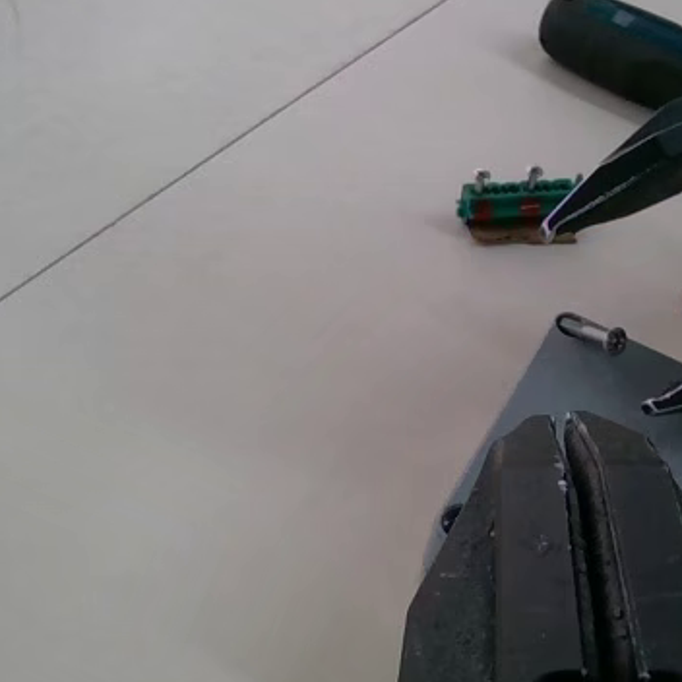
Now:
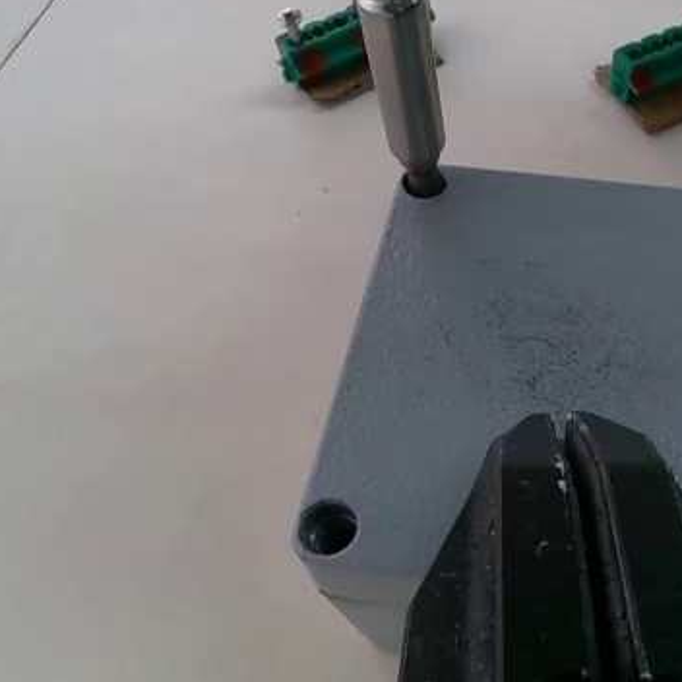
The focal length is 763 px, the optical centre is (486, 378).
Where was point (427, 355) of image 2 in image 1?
hidden
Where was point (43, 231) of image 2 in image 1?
[247, 260]
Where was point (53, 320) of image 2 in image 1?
[236, 327]
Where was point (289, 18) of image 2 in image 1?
[480, 175]
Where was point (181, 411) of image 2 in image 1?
[315, 425]
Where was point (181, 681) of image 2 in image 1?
[262, 617]
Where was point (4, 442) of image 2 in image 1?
[177, 401]
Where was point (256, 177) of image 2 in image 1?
[415, 277]
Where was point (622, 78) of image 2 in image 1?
out of view
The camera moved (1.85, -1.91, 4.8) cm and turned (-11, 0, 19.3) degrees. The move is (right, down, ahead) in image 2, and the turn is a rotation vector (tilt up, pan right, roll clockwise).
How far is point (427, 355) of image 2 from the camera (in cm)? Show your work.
Match in image 1: hidden, so can't triangulate
Estimated depth ≈ 11.0 cm
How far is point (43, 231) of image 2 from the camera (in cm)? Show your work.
Match in image 1: (247, 260)
Lens distortion: small
With the camera's turn undone = (247, 260) rotated by (11, 0, -19.3) degrees = (186, 198)
Disparity in x = 186 - 43 = 143 px
Pixels from centre = 186 - 486 = -300 px
Depth = (focal length · move right - pixels from centre · move ahead) / disparity = (763 · 1.85 - (-300) · 4.8) / 143 = (1411.55 - (-1440)) / 143 = 2851.55 / 143 = 19.9 cm
